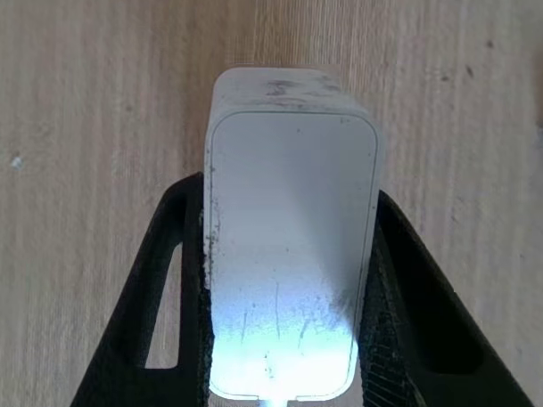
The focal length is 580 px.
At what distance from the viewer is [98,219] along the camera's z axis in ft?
0.456

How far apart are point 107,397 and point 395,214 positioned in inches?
2.42

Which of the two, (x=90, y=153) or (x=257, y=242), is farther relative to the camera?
(x=90, y=153)

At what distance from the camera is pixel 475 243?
0.486 ft

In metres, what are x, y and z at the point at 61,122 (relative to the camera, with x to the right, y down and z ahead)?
(-0.051, -0.019, 0.137)

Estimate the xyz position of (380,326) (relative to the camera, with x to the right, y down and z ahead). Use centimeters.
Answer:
(1.7, 2.0, 9.5)

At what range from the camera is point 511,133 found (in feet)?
0.486

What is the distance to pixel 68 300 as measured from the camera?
13.9 centimetres

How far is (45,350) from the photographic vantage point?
13.8 cm

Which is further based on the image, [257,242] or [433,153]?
[433,153]

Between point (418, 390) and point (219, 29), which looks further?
point (219, 29)

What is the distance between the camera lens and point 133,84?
5.46 inches

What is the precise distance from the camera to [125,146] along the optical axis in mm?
139

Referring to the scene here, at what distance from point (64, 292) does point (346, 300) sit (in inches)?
2.85

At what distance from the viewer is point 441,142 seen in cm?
14.7

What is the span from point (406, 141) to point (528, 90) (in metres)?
0.032

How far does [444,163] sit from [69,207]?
9.1 cm

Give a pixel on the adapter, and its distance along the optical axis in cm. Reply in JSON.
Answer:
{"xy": [291, 248], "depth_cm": 10.0}
